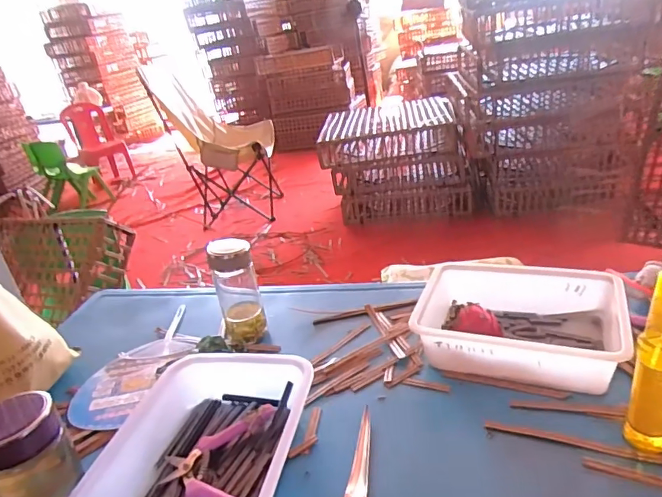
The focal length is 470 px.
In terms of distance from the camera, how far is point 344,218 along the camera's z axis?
2143 mm

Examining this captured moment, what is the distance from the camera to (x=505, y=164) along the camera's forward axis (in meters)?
2.027

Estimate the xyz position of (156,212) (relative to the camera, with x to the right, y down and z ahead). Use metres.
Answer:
(-0.896, -0.184, 2.436)

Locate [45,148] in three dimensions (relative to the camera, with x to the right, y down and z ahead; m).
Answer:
(-1.518, -0.531, 2.526)

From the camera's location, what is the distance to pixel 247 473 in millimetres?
538

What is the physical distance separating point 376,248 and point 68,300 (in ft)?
3.984

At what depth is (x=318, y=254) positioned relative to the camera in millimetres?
1938

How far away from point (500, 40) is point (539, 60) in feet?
0.542

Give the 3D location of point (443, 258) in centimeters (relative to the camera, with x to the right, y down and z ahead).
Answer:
(44.3, 3.9, 187.1)

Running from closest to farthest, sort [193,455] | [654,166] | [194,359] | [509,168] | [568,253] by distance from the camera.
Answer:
[193,455]
[194,359]
[654,166]
[568,253]
[509,168]

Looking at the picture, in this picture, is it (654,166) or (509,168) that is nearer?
(654,166)

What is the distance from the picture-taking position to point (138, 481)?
517 mm

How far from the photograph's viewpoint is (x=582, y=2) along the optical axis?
1728 millimetres

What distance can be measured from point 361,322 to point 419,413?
220 millimetres

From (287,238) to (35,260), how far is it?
107.0 cm

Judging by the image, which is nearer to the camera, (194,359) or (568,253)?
(194,359)

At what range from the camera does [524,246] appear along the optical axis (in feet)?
6.115

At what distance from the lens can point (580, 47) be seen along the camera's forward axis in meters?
1.776

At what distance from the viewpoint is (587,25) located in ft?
5.723

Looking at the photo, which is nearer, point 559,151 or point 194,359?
point 194,359

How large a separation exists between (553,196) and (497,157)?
0.311m

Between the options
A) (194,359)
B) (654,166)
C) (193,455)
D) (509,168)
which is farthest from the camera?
(509,168)

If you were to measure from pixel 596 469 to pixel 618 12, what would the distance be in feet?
6.107
